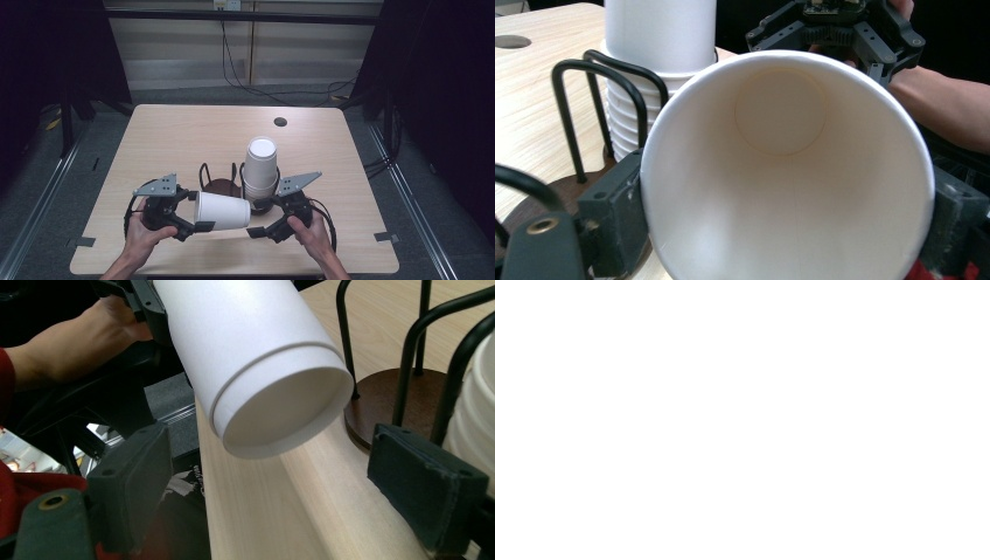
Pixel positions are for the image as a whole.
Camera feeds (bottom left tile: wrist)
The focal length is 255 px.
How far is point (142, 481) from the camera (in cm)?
7.3
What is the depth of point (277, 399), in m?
0.100
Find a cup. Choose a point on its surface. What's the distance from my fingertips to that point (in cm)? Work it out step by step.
Where the fingertips would meet: pixel (267, 434), depth ≈ 11.2 cm
Cup: pixel (263, 366), depth ≈ 9.1 cm
Forward = object depth - fingertip depth = 9.1 - 11.2 = -2.1 cm
Right of the fingertips ≈ -0.3 cm
Down from the fingertips ≈ -2.5 cm
Total distance = √(forward² + right² + down²) = √((-2.1)² + (-0.3)² + (-2.5)²) = 3.3 cm
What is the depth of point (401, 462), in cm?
8.0
